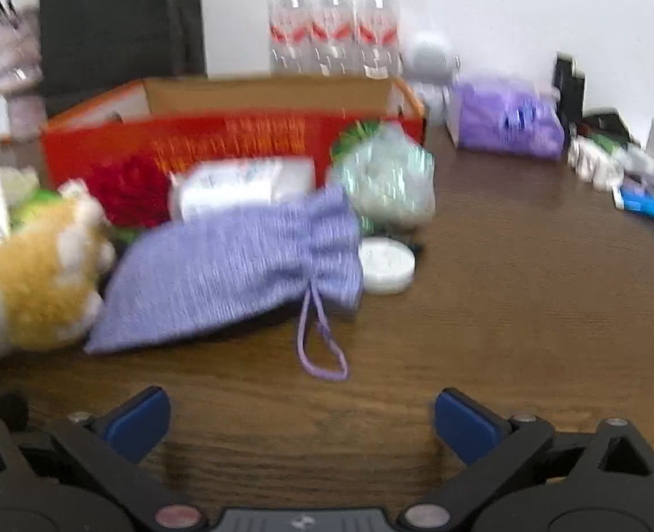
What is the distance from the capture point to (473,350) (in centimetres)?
19.0

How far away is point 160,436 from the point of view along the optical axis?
0.369 feet

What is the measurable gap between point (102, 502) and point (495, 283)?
23.0cm

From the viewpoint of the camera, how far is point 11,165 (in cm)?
45.4

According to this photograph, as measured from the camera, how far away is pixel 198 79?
0.479 m

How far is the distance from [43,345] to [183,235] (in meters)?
0.087

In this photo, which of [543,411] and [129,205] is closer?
[543,411]

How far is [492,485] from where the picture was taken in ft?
0.205

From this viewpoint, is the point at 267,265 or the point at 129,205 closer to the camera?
the point at 267,265

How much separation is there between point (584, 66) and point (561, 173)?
295 millimetres

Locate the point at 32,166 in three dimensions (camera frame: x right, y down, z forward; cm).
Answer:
(-36.9, -13.3, 43.4)

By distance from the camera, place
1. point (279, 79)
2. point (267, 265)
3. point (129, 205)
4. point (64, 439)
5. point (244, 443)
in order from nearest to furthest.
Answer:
1. point (64, 439)
2. point (244, 443)
3. point (267, 265)
4. point (129, 205)
5. point (279, 79)

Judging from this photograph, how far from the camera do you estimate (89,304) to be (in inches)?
6.82

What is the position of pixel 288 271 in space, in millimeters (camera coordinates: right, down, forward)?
(-16, 2, 182)

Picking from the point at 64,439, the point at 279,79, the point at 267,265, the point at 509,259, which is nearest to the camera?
the point at 64,439

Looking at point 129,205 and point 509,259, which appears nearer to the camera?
point 129,205

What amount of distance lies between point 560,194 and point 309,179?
26.6 cm

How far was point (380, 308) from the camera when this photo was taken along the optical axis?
8.46 inches

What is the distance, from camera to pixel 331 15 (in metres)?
0.515

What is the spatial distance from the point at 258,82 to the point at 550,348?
0.439 meters

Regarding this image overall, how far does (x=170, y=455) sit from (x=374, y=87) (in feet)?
1.503

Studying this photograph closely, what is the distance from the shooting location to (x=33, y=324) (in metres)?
0.154

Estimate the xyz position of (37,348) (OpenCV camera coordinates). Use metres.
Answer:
(-0.135, 0.037, 0.163)
